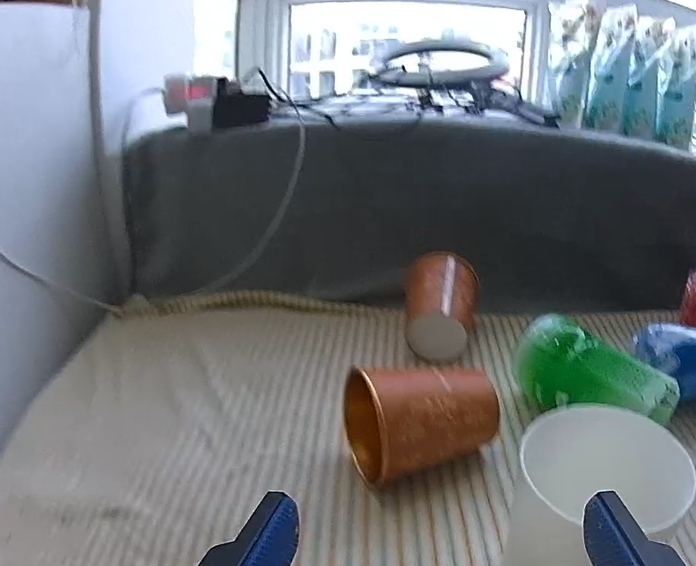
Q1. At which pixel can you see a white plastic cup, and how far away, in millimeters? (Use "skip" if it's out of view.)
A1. (552, 547), 139 mm

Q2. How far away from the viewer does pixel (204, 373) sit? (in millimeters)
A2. 403 mm

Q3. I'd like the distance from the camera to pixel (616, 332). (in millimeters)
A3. 430 mm

